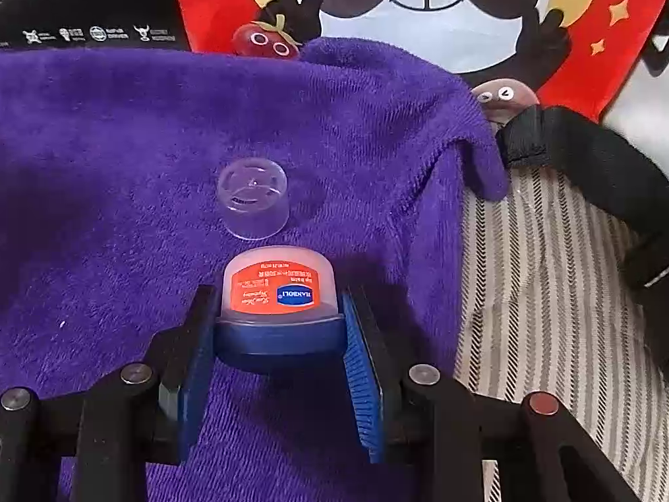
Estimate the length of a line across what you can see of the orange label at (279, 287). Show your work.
True size ~ 2.4 cm
Edges: (231, 287), (318, 287)
Size in pixels = 318 - 231 = 87 px
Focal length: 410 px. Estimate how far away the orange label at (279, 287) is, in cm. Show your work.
Distance = focal length * true size / size in pixels = 410 * 2.4 / 87 = 11.3 cm
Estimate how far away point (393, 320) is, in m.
0.130
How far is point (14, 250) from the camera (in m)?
0.157
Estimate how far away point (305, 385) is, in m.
0.124
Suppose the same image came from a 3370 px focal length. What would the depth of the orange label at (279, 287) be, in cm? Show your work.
Distance = focal length * true size / size in pixels = 3370 * 2.4 / 87 = 93.0 cm
